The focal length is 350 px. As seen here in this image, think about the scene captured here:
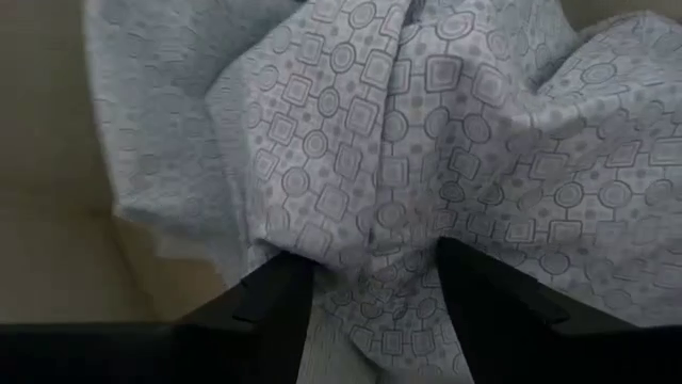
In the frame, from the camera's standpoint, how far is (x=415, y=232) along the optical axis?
0.318 ft

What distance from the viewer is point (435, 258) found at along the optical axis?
108 millimetres

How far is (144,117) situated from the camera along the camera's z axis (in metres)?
0.111

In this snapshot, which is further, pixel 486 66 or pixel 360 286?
pixel 360 286

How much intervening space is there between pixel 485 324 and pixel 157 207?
0.349ft

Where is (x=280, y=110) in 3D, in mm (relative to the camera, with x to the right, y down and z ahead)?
(-17, -23, 94)

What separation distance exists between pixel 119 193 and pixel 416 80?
10.0 cm

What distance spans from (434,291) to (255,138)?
0.073 m

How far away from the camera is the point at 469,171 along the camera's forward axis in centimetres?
9.3

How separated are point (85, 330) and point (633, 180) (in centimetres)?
12.1

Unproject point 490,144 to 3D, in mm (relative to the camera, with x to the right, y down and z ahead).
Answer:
(37, -13, 87)

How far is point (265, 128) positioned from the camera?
9.5 cm

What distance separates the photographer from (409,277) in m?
0.105

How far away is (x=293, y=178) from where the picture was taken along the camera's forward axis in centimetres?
8.9

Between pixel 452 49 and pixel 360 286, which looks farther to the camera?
pixel 360 286

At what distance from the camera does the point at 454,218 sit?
10.3cm

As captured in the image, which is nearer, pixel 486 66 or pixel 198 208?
pixel 486 66

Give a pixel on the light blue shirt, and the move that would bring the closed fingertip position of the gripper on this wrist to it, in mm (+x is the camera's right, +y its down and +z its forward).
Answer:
[373, 251], offset (-2, -3, -14)
